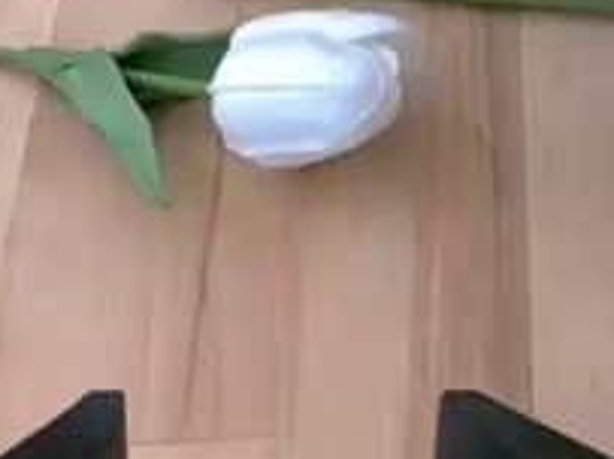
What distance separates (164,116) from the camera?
0.25m

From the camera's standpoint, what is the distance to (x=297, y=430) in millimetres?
193

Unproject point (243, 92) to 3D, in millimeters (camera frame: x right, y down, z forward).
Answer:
(-14, -28, 199)

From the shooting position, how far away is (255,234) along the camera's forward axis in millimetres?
220

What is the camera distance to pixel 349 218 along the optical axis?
0.21 m

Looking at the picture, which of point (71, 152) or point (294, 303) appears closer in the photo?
point (294, 303)

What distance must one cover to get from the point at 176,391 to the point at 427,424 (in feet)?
0.19

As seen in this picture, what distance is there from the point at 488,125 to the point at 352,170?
0.03m

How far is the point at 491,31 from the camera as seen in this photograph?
216mm

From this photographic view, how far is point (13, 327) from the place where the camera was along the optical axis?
243mm

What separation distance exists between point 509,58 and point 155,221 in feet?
0.29

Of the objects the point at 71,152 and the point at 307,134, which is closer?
the point at 307,134

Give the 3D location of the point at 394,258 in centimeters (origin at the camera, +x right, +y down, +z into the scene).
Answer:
(1.7, 0.6, 20.2)

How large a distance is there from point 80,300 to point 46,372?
0.064 ft

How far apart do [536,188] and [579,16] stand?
40 millimetres

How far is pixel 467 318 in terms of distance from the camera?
0.19 m

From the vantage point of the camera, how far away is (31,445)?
0.09m

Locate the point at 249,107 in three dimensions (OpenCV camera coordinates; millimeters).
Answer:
(-12, -25, 198)

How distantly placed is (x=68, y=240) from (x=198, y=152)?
1.63 inches

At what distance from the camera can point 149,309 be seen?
225 millimetres
